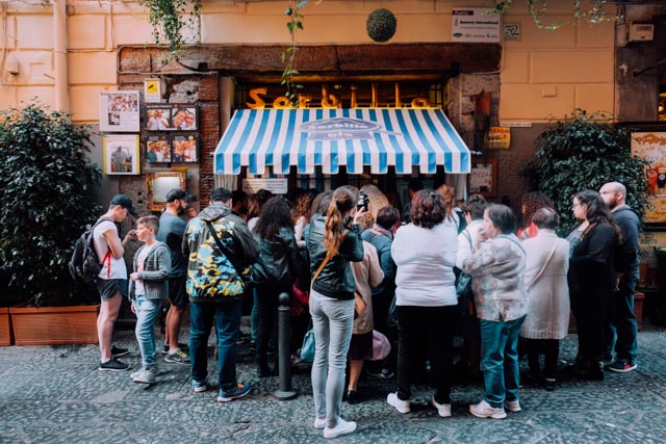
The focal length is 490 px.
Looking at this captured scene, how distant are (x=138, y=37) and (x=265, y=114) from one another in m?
2.12

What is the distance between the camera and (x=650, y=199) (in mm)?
7031

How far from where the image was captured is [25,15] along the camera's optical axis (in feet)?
23.1

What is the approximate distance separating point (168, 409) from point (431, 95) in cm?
585

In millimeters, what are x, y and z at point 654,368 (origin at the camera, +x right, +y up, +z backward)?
(3398, -1553, -5156)

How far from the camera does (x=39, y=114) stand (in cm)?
625

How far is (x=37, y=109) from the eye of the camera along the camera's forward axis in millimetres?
6324

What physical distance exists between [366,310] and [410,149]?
2660mm

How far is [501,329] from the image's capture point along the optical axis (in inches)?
156

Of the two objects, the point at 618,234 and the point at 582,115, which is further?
the point at 582,115

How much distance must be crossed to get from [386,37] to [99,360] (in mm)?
5447

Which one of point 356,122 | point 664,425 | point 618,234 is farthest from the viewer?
point 356,122

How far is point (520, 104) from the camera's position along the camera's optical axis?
7.15 metres

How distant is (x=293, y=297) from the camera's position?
16.5 ft

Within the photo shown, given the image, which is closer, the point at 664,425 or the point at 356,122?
the point at 664,425

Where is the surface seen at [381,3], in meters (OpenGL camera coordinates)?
(0.70, 3.17, -7.06)

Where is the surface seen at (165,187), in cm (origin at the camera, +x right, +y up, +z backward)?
(-241, 50, -704)

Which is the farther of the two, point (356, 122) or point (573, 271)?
point (356, 122)

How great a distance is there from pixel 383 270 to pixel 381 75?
383 cm

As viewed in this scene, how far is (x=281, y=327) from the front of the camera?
4.40m

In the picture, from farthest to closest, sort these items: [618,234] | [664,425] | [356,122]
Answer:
[356,122] → [618,234] → [664,425]

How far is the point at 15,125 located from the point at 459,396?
6148 millimetres

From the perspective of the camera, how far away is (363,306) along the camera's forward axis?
422 centimetres
